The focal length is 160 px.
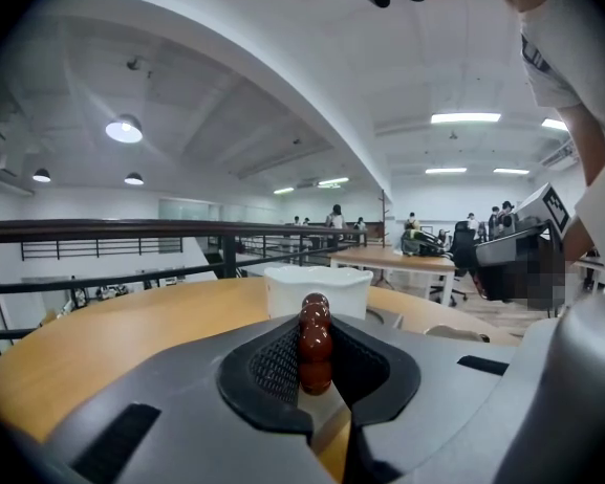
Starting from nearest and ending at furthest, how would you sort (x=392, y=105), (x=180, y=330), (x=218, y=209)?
(x=180, y=330) → (x=392, y=105) → (x=218, y=209)

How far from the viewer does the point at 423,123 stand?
2401mm

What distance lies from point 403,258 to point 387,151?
4.26 m

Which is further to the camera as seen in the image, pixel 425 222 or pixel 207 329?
pixel 425 222

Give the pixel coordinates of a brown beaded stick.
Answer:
[314,337]

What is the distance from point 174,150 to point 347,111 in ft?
16.74

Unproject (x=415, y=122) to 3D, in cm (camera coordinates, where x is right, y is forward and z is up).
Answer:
(245.6, 248.4, 263.8)

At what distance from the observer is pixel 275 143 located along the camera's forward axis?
3969mm

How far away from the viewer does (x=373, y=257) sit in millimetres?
1207

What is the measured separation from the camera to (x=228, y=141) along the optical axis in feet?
12.56

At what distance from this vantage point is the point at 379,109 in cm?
249.1

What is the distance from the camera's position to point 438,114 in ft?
5.11

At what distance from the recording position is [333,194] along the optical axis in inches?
240.78

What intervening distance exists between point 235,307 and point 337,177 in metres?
6.02

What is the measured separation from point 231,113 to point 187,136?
1.66m

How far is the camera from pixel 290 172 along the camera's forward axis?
5.69m

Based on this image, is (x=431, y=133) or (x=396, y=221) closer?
(x=431, y=133)

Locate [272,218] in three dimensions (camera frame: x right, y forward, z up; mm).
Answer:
(-1245, 6410, 961)
